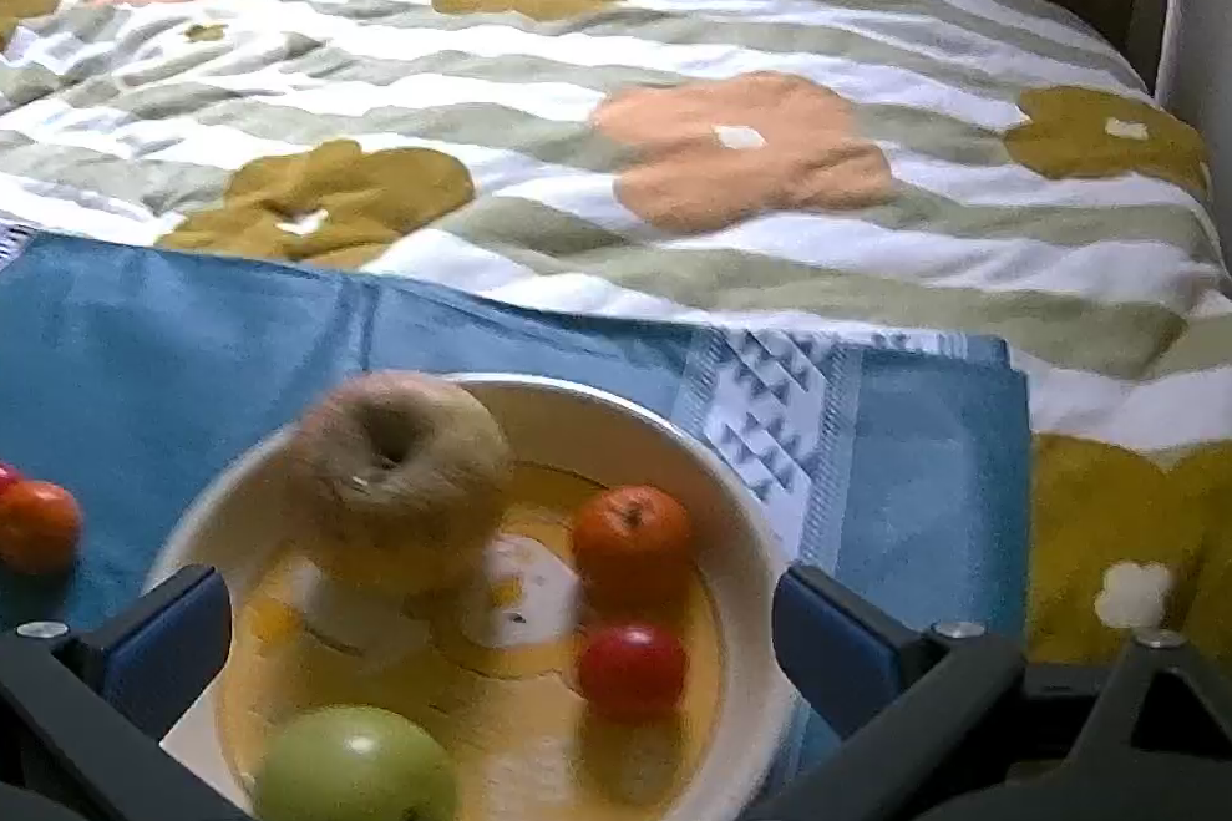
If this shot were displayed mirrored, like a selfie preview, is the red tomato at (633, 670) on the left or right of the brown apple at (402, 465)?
left
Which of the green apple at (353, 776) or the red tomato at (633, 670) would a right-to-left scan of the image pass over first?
the red tomato
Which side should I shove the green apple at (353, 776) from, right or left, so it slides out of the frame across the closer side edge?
right
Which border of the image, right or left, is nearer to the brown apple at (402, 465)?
left
